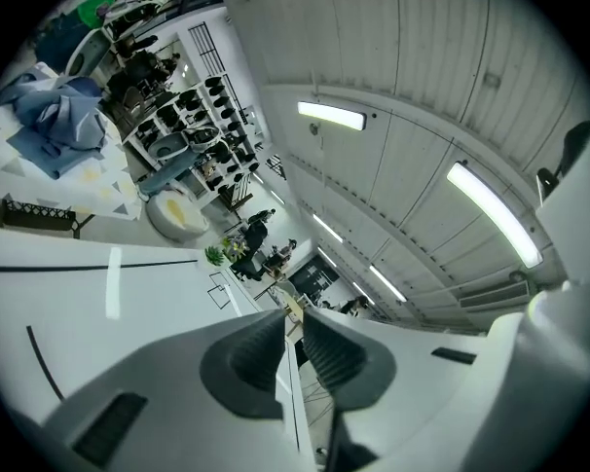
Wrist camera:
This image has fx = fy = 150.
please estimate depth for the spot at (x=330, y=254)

4953 millimetres

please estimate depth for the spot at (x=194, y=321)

263 millimetres

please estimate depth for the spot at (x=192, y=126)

1781 millimetres

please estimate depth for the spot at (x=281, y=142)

3564 millimetres

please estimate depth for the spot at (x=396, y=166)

1685 millimetres

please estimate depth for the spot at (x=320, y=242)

5005 millimetres

